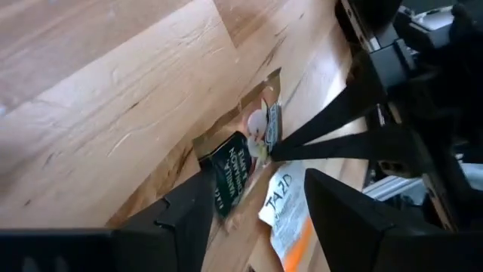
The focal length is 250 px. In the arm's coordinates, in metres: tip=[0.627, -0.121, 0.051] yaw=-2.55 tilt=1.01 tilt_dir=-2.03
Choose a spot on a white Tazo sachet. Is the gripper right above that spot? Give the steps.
White Tazo sachet: pixel (284, 211)
Where the gripper would land: (220, 178)
Error right in the image ≈ 0.058 m
Error up in the image ≈ -0.026 m
Image right, in the arm's axes = (cos(yaw), sin(yaw)) = (cos(-2.55), sin(-2.55)) = (-0.830, -0.558)
Image up, in the arm's axes = (-sin(yaw), cos(yaw)) = (0.558, -0.830)
Move = error right × image right + error up × image up = 0.058 × (-0.830, -0.558) + (-0.026) × (0.558, -0.830) = (-0.063, -0.011) m
Target = tip + move = (0.627, -0.121) + (-0.063, -0.011) = (0.564, -0.132) m
Length of the move = √((-0.063)² + (-0.011)²) = 0.064 m
Lined up (within 0.02 m)? 0.064 ≥ 0.02, so no
